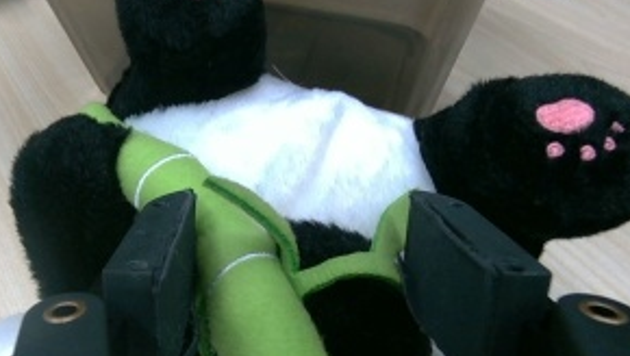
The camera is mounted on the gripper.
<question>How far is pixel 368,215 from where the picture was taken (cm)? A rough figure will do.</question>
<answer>12 centimetres.</answer>
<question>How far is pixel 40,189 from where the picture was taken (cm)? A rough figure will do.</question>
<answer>12 centimetres.</answer>
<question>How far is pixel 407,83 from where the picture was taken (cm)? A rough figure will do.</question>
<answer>21 centimetres.</answer>
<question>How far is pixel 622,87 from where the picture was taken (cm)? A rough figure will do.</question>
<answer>30 centimetres.</answer>
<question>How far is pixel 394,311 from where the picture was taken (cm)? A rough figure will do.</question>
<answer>10 centimetres.</answer>
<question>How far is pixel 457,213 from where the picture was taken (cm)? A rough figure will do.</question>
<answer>9 centimetres.</answer>
